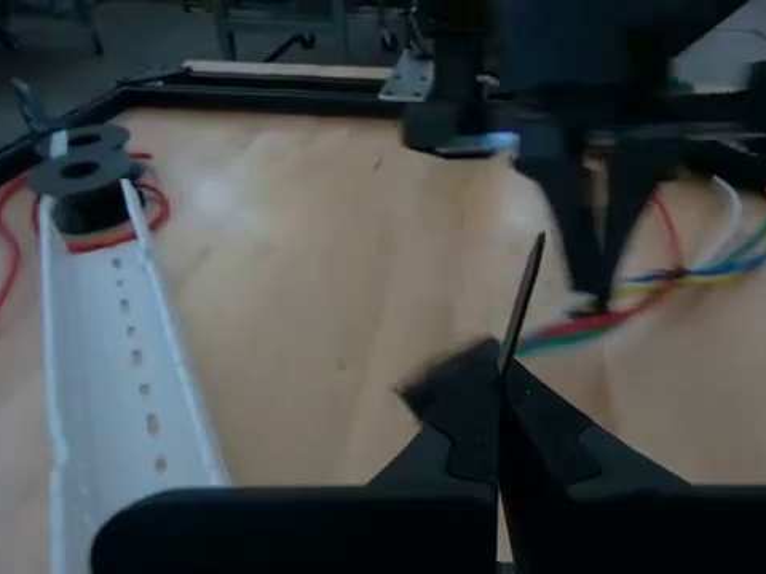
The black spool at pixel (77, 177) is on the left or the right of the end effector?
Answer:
left
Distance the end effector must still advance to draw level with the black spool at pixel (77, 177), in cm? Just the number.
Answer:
27.8
